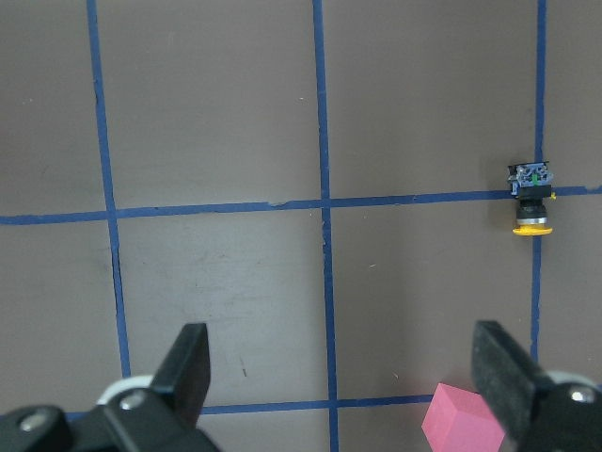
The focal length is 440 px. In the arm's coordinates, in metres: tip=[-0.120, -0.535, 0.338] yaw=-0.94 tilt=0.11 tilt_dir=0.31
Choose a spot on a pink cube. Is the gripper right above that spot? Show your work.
Pink cube: pixel (461, 424)
Going straight down, the gripper lands at: (315, 229)
Offset right in the image ≈ 0.146 m
Offset up in the image ≈ -0.200 m
Image right, in the arm's axes = (cos(yaw), sin(yaw)) = (cos(-0.94), sin(-0.94)) = (0.590, -0.808)
Image up, in the arm's axes = (-sin(yaw), cos(yaw)) = (0.808, 0.590)
Move = offset right × image right + offset up × image up = 0.146 × (0.590, -0.808) + (-0.200) × (0.808, 0.590) = (-0.075, -0.236) m
New position = tip + move = (-0.120, -0.535) + (-0.075, -0.236) = (-0.195, -0.771) m
Distance to move = √((-0.075)² + (-0.236)²) = 0.248 m
Lined up (within 0.02 m)? 0.248 ≥ 0.02, so no
